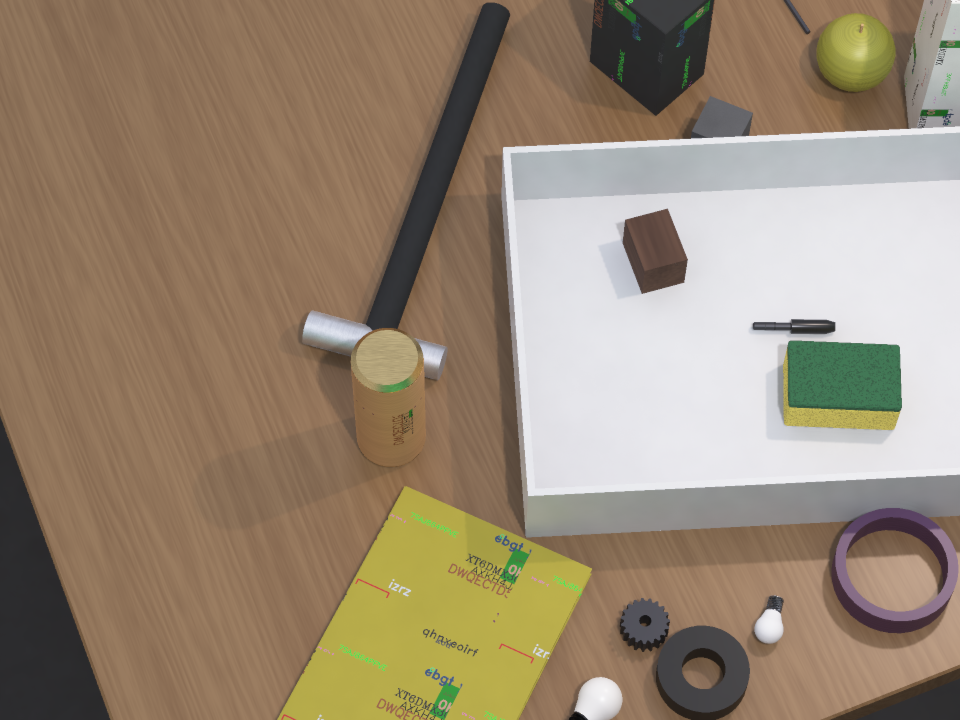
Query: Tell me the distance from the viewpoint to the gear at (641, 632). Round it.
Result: Roughly 2.0 m.
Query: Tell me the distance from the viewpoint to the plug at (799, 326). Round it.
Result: Roughly 2.1 m.
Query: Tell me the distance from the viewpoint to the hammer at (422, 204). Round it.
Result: Roughly 2.1 m.
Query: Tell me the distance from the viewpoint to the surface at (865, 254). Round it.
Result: Roughly 2.1 m.
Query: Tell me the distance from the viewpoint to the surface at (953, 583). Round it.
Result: Roughly 2.0 m.
